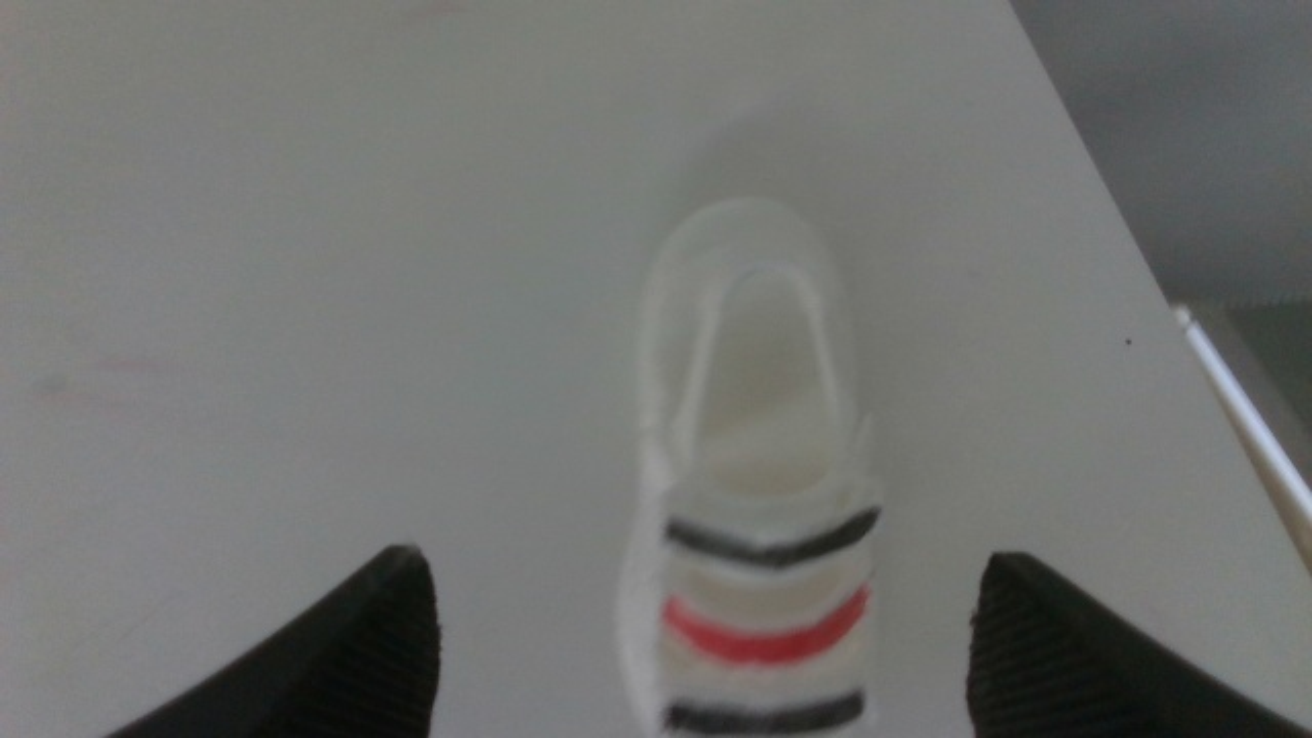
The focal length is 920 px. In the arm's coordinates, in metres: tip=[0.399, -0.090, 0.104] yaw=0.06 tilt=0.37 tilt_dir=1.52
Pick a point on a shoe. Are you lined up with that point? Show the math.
Shoe: pixel (745, 611)
Spot straight below the gripper: (672, 548)
Error right in the image: about 0.014 m
Error up in the image: about -0.012 m
Image right, in the arm's axes = (cos(yaw), sin(yaw)) = (cos(0.06), sin(0.06)) = (0.998, 0.060)
Image up, in the arm's axes = (-sin(yaw), cos(yaw)) = (-0.060, 0.998)
Move = error right * image right + error up * image up = 0.014 * (0.998, 0.060) + (-0.012) * (-0.060, 0.998) = (0.015, -0.011) m
New position = tip + move = (0.399, -0.090) + (0.015, -0.011) = (0.414, -0.101) m
Distance to move = sqrt(0.015^2 + (-0.011)^2) = 0.019 m
Lined up (within 0.02 m)? 0.019 < 0.02, so yes
